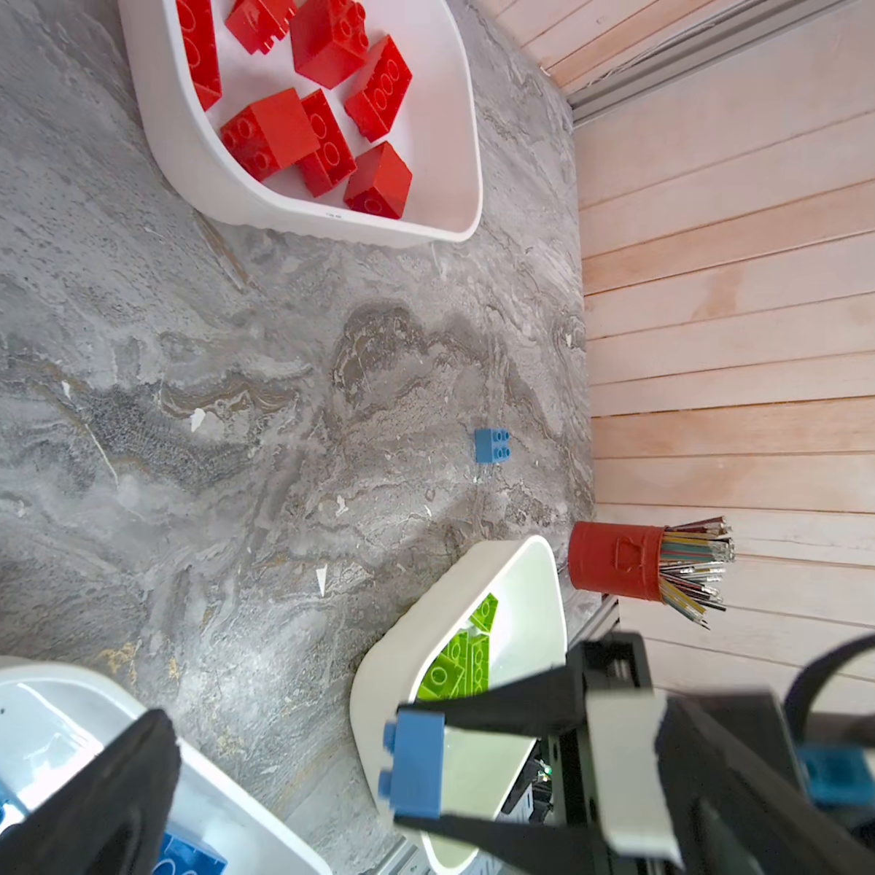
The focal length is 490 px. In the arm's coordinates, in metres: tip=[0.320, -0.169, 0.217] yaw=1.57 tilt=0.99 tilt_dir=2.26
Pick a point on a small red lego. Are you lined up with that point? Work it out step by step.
Small red lego: pixel (379, 187)
Spot straight below the gripper: (67, 602)
Error right in the image ~ 0.159 m
Error up in the image ~ 0.248 m
Image right, in the arm's axes = (cos(yaw), sin(yaw)) = (cos(1.57), sin(1.57)) = (0.001, 1.000)
Image up, in the arm's axes = (-sin(yaw), cos(yaw)) = (-1.000, 0.001)
Move = error right * image right + error up * image up = 0.159 * (0.001, 1.000) + 0.248 * (-1.000, 0.001) = (-0.248, 0.159) m
Goal = tip + move = (0.320, -0.169) + (-0.248, 0.159) = (0.072, -0.010) m
Length of the move = sqrt((-0.248)**2 + 0.159**2) = 0.295 m
Lined up (within 0.02 m)? 0.295 >= 0.02, so no
